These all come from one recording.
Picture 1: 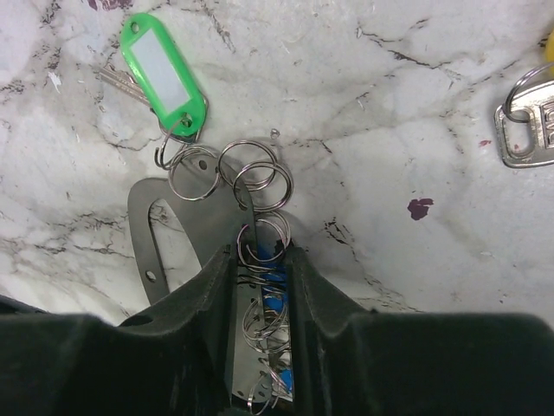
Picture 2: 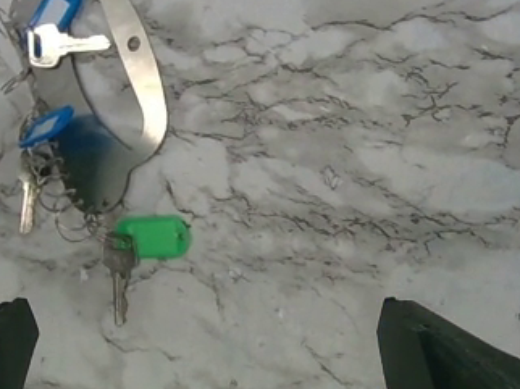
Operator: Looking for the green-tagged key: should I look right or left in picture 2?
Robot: left
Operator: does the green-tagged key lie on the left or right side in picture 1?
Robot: left
